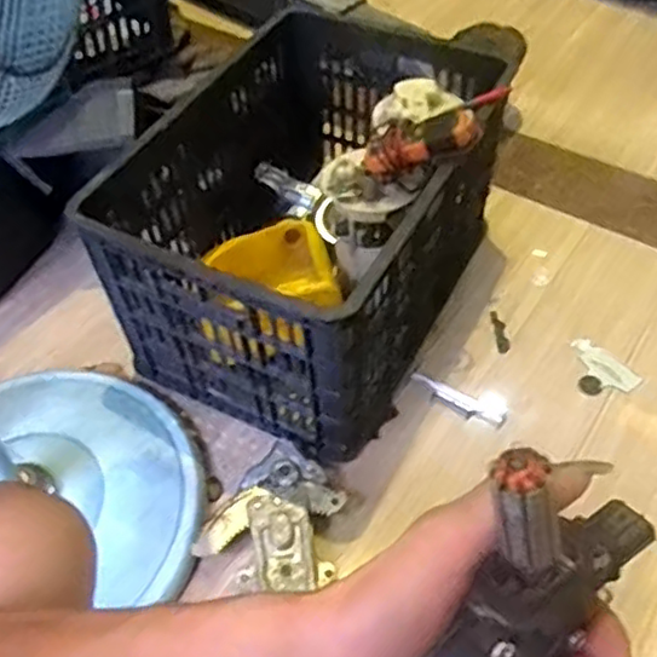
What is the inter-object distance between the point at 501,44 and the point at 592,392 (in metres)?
0.597

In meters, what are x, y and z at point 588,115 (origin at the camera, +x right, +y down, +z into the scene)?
(0.453, -0.371, 1.301)

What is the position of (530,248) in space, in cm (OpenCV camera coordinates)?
(29.4, -11.6, 108.8)

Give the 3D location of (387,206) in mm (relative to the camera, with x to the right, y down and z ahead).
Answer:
(67, -139, 849)

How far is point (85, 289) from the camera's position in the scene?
3.526 feet

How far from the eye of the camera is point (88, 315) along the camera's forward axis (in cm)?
105.4

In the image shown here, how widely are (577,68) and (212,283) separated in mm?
979

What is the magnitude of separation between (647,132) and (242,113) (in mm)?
698

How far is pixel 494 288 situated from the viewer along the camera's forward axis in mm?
1043

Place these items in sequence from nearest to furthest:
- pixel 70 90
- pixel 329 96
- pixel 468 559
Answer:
pixel 468 559 < pixel 70 90 < pixel 329 96

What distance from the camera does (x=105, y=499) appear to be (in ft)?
2.721

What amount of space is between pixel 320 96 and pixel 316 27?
0.101m

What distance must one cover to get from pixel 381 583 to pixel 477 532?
0.040m

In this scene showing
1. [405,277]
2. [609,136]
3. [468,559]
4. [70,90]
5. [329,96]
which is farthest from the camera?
[609,136]

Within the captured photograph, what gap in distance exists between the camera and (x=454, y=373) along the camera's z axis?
96.4 cm

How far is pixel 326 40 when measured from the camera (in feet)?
3.430

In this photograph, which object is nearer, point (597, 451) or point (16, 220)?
point (597, 451)

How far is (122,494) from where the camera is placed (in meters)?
0.835

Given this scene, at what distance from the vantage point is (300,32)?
101.7 cm

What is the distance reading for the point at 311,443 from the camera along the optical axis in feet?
2.926

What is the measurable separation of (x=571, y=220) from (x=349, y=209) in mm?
440

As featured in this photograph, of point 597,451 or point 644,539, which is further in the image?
point 597,451

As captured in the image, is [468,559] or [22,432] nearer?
[468,559]
